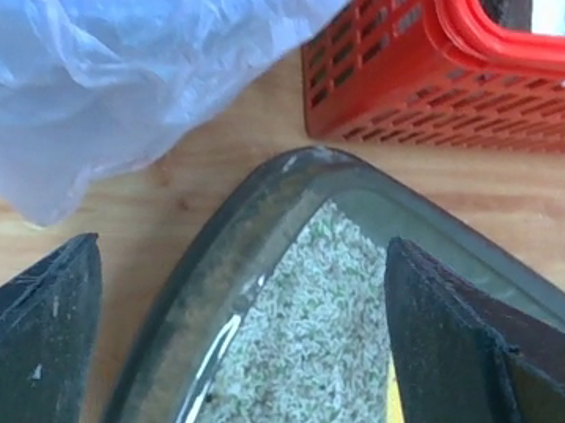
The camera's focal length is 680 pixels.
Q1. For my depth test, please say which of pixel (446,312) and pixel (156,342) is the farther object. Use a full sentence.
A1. Between pixel (446,312) and pixel (156,342), the greater distance from the camera belongs to pixel (156,342).

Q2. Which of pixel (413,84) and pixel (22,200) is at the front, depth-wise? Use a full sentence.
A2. Comparing how far pixel (413,84) and pixel (22,200) are from the camera, the nearer is pixel (22,200).

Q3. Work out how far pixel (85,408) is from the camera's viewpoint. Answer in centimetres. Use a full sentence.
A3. From the lens, pixel (85,408) is about 41.4 centimeters away.

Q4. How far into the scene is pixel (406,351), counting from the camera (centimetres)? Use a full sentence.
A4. Pixel (406,351) has a depth from the camera of 13.1 centimeters.

